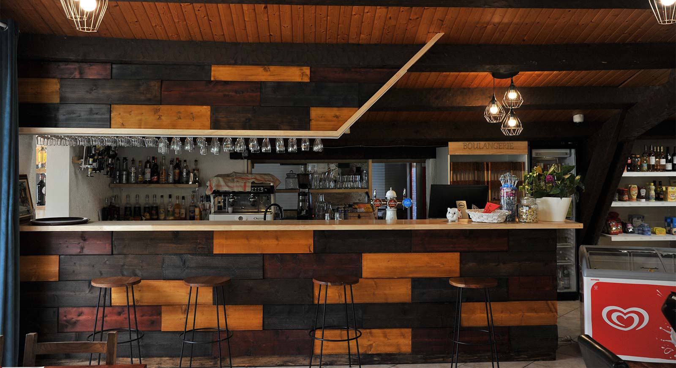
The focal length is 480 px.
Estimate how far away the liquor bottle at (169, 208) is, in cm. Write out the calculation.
Endpoints: (170, 194), (169, 220)
True size ≈ 39.0 cm
Size in pixels = √((170 − 169)² + (220 − 194)²) = 26 px
Distance from the camera = focal length × true size ÷ size in pixels = 480 × 39.0 ÷ 26 = 720.0 cm
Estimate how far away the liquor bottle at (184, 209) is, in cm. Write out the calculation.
Endpoints: (183, 195), (183, 219)
True size ≈ 37.1 cm
Size in pixels = 219 − 195 = 24 px
Distance from the camera = focal length × true size ÷ size in pixels = 480 × 37.1 ÷ 24 = 742.0 cm
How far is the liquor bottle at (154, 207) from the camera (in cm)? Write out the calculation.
Endpoints: (154, 194), (154, 220)
True size ≈ 38.8 cm
Size in pixels = 220 − 194 = 26 px
Distance from the camera = focal length × true size ÷ size in pixels = 480 × 38.8 ÷ 26 = 716.3 cm
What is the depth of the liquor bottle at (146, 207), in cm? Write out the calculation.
Endpoints: (145, 194), (147, 220)
True size ≈ 38.7 cm
Size in pixels = √((147 − 145)² + (220 − 194)²) = 26 px
Distance from the camera = focal length × true size ÷ size in pixels = 480 × 38.7 ÷ 26 = 714.5 cm
